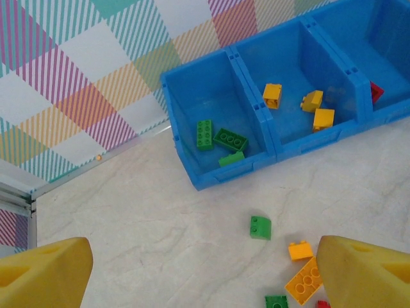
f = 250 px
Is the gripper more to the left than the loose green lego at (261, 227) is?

yep

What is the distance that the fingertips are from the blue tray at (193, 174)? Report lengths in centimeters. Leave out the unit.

33.8

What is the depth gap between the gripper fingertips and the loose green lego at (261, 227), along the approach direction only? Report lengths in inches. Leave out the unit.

9.6

